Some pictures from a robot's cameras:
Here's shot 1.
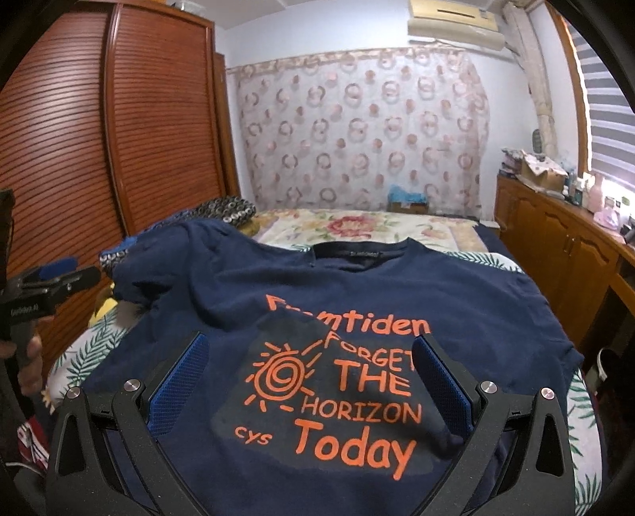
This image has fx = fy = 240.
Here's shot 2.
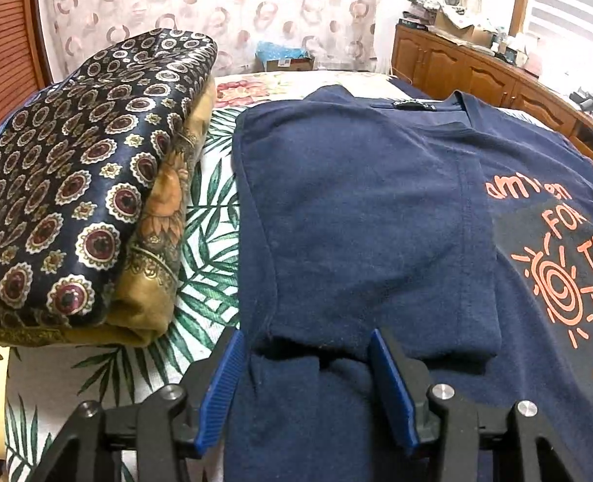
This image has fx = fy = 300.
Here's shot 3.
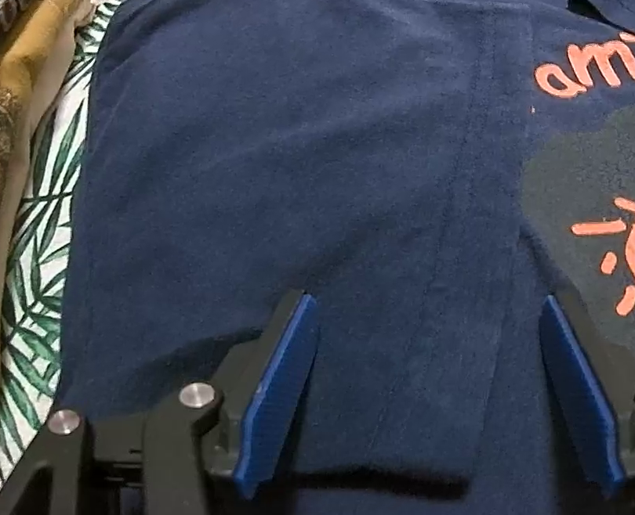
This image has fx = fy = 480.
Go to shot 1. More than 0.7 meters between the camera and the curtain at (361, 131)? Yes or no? Yes
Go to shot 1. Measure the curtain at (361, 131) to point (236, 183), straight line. Approximately 1.30 meters
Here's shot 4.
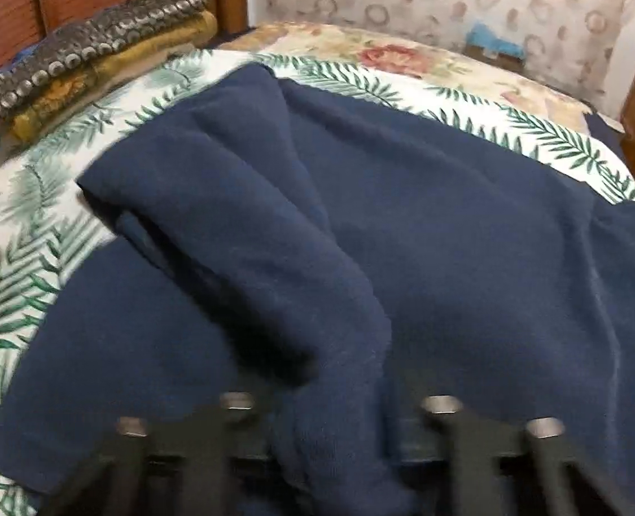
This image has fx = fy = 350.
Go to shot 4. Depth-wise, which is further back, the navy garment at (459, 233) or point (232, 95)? Point (232, 95)
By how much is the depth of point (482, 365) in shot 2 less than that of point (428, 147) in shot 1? 1.61 meters
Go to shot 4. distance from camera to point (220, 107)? Approximately 0.17 meters
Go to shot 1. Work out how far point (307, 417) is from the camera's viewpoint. Approximately 0.17 meters
